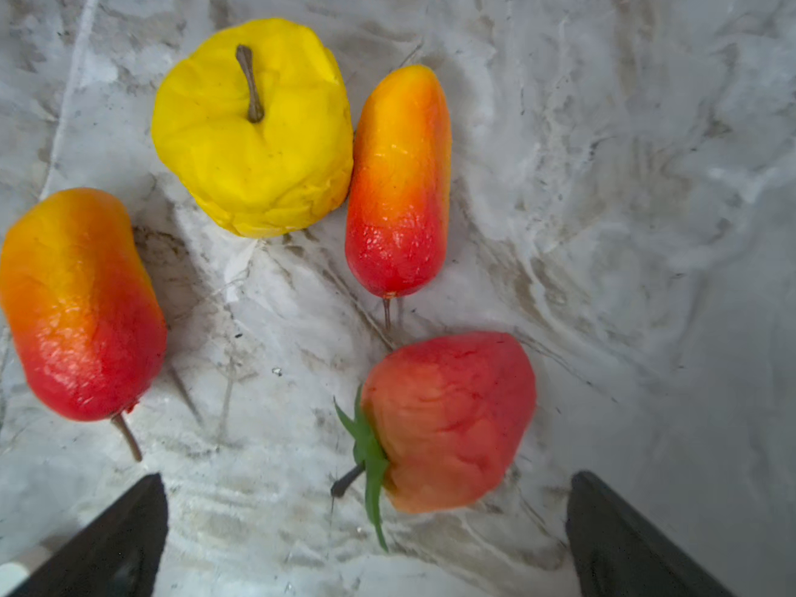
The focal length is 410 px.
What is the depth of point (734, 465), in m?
0.174
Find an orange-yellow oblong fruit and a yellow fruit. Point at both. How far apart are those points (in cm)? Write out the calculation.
Orange-yellow oblong fruit: at (76, 297), depth: about 13.6 cm
Yellow fruit: at (263, 173), depth: about 12.1 cm
Offset across the image: about 7.5 cm
Depth offset = 13.6 - 12.1 = 1.5 cm
Total distance = sqrt(offset across the image^2 + depth offset^2) = sqrt(7.5^2 + 1.5^2) = 7.6 cm
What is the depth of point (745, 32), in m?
0.201
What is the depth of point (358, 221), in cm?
14.9
